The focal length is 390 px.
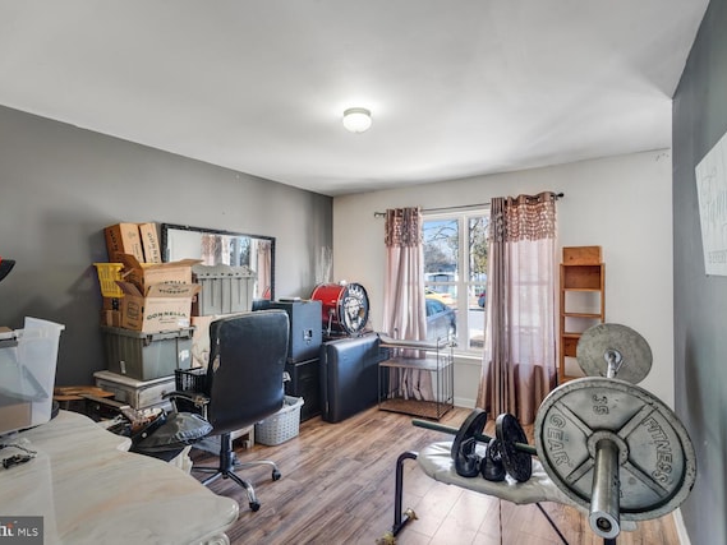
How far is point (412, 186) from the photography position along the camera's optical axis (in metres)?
4.29

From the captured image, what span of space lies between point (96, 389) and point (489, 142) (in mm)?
3140

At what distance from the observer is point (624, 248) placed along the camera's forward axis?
3.19 metres

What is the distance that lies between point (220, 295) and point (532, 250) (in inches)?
106

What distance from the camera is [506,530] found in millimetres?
2058

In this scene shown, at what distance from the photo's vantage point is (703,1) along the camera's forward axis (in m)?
1.41

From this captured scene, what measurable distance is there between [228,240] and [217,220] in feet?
0.65

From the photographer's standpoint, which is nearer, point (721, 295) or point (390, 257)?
point (721, 295)

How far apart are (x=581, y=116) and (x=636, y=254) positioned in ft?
4.53

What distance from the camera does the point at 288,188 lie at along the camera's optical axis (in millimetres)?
4173

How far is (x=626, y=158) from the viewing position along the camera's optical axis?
3186 mm

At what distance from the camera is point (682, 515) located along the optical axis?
6.51 ft

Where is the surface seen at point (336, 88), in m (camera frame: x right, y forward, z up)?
(-0.14, 2.05, 0.98)

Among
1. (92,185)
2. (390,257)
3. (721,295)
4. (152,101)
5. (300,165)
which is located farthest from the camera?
(390,257)

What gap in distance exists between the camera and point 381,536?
78.0 inches

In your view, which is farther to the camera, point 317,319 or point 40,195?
point 317,319

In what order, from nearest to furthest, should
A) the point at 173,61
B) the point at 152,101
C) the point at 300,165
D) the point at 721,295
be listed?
the point at 721,295, the point at 173,61, the point at 152,101, the point at 300,165

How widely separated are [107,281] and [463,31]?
2544 millimetres

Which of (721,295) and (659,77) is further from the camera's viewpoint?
(659,77)

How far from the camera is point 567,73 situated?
6.31 feet

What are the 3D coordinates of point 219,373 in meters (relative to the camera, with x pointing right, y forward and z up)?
(-0.78, 2.10, -0.55)

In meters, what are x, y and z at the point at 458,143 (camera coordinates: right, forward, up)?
(0.71, 2.92, 0.97)

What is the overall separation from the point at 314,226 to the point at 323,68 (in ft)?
8.99
